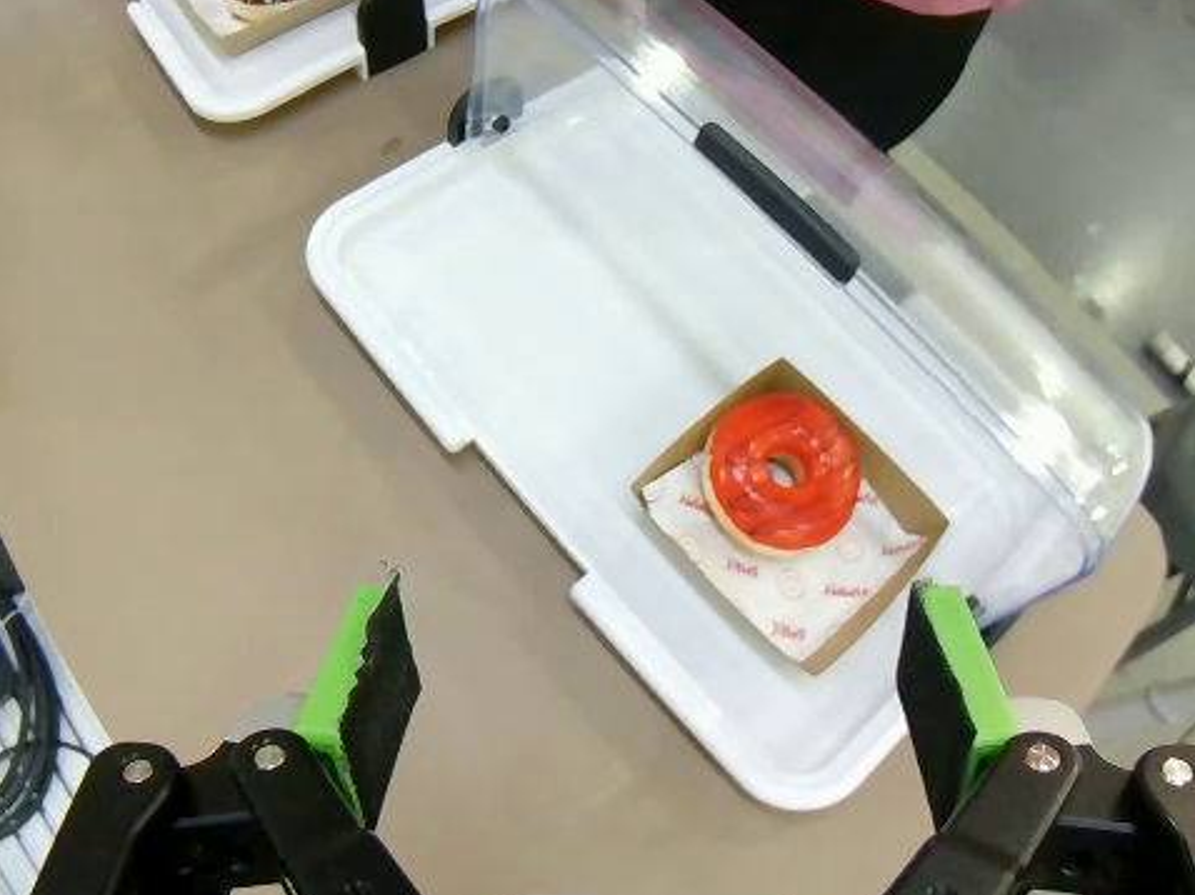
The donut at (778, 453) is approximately 91 millimeters in width.
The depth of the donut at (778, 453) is 502 millimeters.
